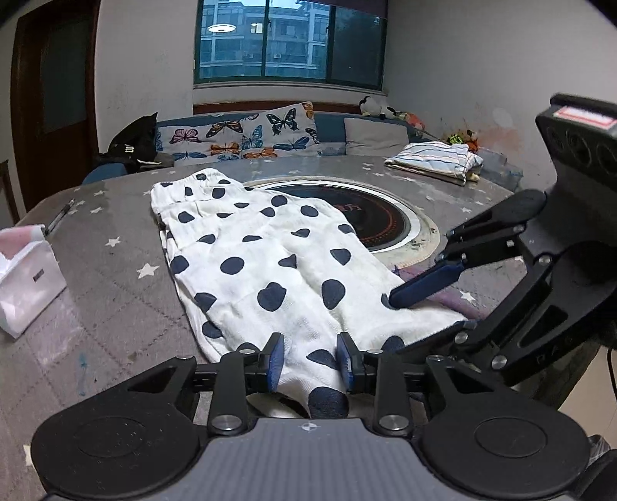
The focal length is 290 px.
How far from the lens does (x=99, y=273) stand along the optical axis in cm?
24.0

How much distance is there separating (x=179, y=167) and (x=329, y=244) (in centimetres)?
50.3

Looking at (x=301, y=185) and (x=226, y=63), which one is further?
(x=226, y=63)

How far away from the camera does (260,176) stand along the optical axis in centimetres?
51.4

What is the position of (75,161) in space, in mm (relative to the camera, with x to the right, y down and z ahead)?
(-1952, -900, 1641)

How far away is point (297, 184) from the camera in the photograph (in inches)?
19.42

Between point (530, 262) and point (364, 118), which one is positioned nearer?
point (530, 262)

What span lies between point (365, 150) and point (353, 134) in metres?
0.16

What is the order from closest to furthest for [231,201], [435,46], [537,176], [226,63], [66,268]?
[66,268] < [231,201] < [537,176] < [435,46] < [226,63]

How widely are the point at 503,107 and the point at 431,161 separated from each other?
1798mm

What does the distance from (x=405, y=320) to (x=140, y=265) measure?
0.25 m

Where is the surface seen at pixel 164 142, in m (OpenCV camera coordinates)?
(-1.007, -0.878, 1.637)

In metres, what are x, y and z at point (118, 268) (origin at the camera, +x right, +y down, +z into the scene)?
(-0.198, -0.002, 0.248)

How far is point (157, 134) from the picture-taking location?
162.2 centimetres

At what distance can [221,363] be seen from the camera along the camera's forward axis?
9.8 cm

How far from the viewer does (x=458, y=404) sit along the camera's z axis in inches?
2.49

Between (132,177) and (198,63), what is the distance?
2.51 meters

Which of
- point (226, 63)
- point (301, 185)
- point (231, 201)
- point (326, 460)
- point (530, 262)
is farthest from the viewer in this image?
point (226, 63)

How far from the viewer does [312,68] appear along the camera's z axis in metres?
2.53

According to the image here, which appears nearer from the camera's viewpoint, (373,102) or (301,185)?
(301,185)

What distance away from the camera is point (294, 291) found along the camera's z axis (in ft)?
0.66

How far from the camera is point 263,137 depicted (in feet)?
6.11

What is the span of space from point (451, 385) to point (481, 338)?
0.191 feet
